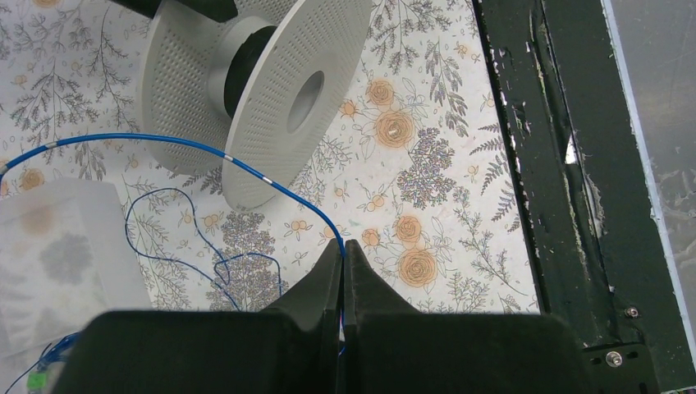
Can you estimate how far point (451, 165) is from point (126, 267) in cm? Round it.
Answer:
36 centimeters
Can you tell how far point (300, 368) is from the camera in cm? Round it.
Answer:
5 centimeters
For this image, determine the depth of point (472, 118). [cm] Round it.
Answer:
37 centimeters
What's the spatial distance between point (61, 295) and point (472, 118) in cm? Round it.
Answer:
49 centimeters
How far away does point (451, 165) sit from the point where this was shot in cm? Round it.
Answer:
37 centimeters
does point (583, 135) sit further than 60 centimeters away from the lens
(yes/no)
Answer:
no
